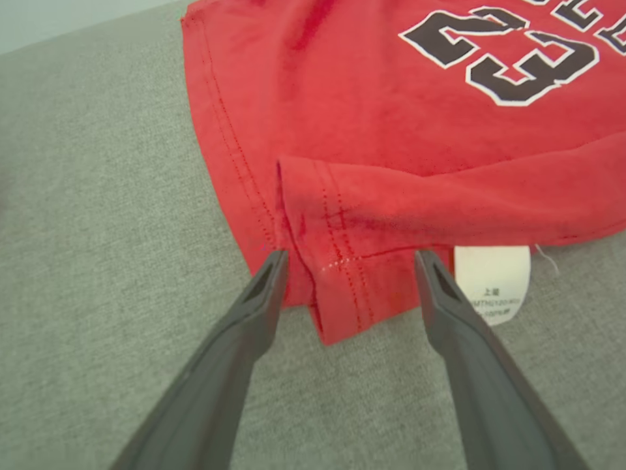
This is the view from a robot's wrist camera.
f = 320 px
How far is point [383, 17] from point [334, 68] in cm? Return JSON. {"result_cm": 5}
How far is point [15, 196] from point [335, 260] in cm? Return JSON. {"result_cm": 16}
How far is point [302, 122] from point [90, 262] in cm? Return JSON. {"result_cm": 11}
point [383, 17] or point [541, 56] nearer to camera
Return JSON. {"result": "point [541, 56]"}
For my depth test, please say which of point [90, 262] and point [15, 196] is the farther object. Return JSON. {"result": "point [15, 196]"}
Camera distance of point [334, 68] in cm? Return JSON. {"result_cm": 17}
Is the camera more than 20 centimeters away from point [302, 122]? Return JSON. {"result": false}
